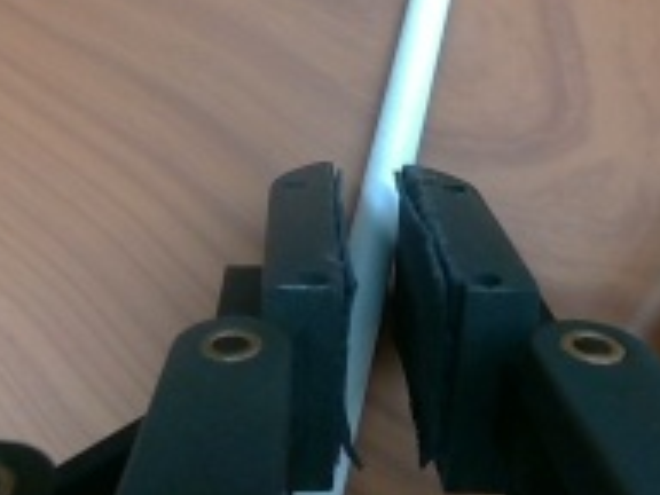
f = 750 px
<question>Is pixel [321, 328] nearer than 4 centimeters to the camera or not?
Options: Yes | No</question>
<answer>No</answer>
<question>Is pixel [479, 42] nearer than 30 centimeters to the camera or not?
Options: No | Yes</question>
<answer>Yes</answer>
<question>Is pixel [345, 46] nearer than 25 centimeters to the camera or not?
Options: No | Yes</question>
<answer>Yes</answer>
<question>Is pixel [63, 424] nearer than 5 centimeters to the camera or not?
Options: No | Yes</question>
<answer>No</answer>
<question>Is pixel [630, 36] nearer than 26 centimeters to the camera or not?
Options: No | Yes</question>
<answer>Yes</answer>
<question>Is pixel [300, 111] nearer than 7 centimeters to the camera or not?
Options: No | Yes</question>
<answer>No</answer>
